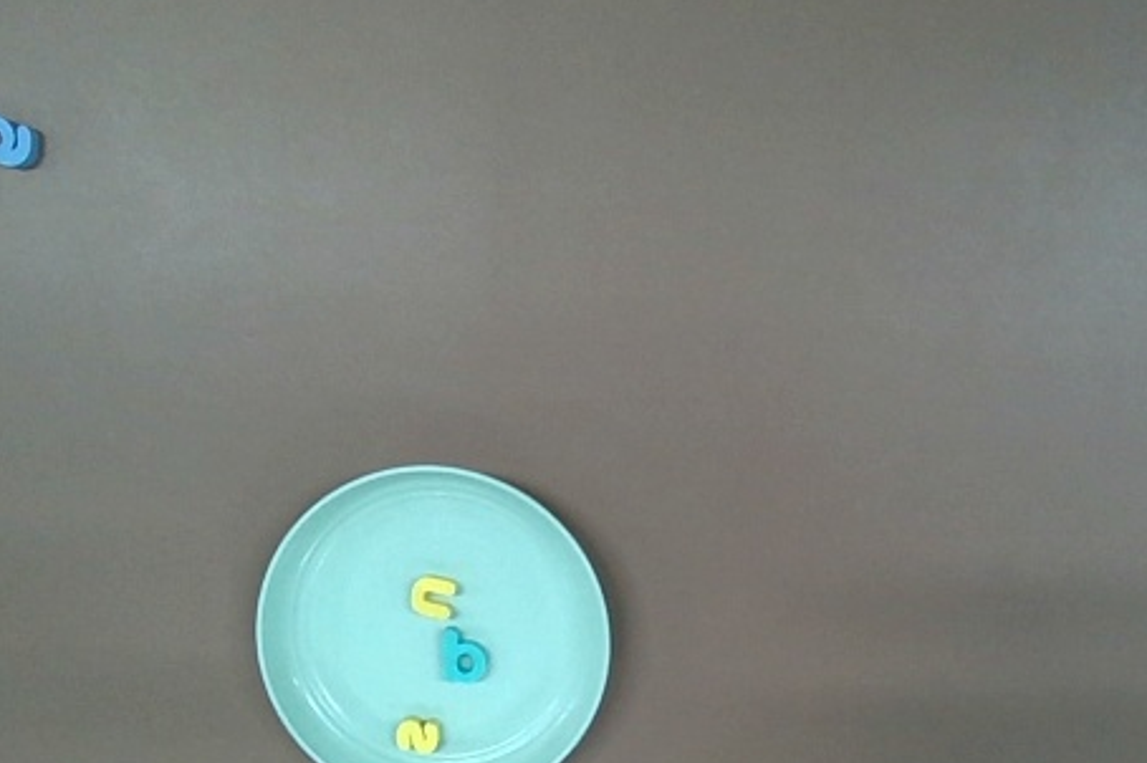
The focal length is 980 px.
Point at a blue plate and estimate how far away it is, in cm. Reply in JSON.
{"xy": [440, 690], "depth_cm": 57.1}
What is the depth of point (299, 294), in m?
0.541
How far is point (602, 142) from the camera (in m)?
0.523
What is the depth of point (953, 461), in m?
0.547
